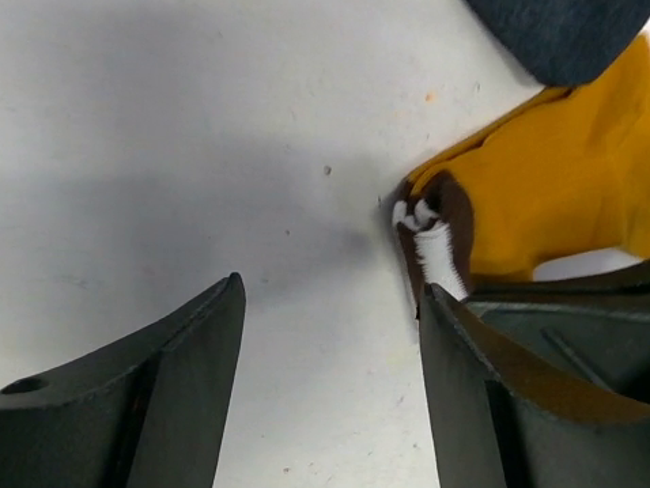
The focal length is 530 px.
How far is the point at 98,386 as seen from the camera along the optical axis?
0.249 ft

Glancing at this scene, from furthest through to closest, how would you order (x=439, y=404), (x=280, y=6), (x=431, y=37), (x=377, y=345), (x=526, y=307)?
(x=377, y=345) > (x=526, y=307) > (x=431, y=37) > (x=280, y=6) > (x=439, y=404)

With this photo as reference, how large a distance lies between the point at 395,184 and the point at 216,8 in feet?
0.271

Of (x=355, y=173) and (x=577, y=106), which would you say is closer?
(x=355, y=173)

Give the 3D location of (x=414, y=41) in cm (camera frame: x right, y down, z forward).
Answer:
(2.8, -6.3, 16.2)

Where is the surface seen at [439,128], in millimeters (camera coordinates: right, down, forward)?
(40, -40, 183)

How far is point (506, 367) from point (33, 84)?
11.3 cm

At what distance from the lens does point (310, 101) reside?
0.503 ft

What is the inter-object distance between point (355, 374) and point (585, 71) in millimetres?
145

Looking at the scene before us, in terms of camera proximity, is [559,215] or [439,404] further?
[559,215]

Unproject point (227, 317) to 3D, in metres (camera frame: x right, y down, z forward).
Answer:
(-0.024, 0.018, 0.132)

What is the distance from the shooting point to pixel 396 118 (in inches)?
6.77

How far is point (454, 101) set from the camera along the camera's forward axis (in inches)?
7.14

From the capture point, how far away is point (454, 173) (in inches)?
7.51

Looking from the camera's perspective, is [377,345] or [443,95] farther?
[377,345]

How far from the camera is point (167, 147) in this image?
138 millimetres

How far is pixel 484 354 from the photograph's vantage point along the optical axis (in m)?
0.091

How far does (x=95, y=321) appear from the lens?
0.486 ft

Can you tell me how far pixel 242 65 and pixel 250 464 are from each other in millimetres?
146

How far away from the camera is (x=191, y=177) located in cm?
14.5

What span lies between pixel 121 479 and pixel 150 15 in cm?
9.9

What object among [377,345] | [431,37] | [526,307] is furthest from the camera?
[377,345]

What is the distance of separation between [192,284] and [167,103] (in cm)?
5.3
